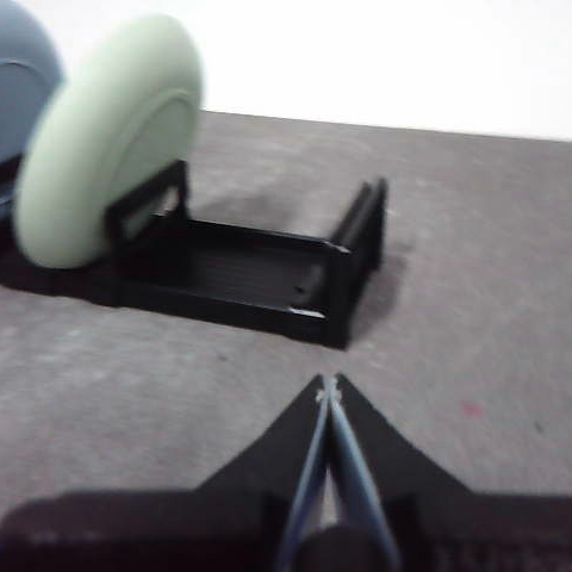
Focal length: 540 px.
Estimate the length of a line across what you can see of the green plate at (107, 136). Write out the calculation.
Actual size ~ 17.7 cm
Opposite edges: (17, 242), (193, 42)
Size in the image = sqrt((193 - 17)**2 + (242 - 42)**2) = 266 px
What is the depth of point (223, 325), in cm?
37.9
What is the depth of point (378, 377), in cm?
33.6
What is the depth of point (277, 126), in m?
0.766
